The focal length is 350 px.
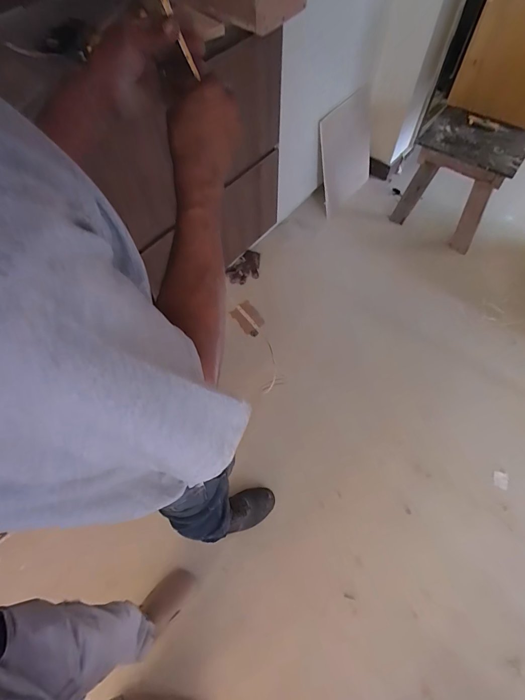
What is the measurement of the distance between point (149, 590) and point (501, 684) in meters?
1.033

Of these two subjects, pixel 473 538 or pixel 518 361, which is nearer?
pixel 473 538

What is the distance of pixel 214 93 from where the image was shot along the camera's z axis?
351 millimetres

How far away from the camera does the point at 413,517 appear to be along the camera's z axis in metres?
1.210

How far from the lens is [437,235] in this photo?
1.629 m

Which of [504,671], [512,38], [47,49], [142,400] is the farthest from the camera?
[512,38]

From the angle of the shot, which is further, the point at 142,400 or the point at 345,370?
the point at 345,370

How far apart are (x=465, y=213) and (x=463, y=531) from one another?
1.240 metres

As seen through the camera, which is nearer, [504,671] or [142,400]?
[142,400]

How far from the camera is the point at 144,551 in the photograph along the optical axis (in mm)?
1135

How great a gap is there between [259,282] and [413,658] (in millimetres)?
1405

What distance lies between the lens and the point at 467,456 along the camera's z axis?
48.59 inches

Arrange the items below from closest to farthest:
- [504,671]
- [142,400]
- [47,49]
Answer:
[142,400] < [47,49] < [504,671]

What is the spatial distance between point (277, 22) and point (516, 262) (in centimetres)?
138.8

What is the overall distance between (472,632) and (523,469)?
536mm

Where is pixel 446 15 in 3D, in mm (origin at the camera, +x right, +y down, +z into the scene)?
(669, -1218, 1286)

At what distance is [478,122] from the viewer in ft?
4.373

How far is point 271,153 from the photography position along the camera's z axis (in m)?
1.307

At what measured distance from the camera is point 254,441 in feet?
4.481

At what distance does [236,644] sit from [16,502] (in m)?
0.780

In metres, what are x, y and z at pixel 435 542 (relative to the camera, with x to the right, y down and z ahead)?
(0.578, 0.646, 1.183)

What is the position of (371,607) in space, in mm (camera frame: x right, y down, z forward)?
(349, 821, 1127)

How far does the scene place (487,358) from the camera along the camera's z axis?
1321 millimetres
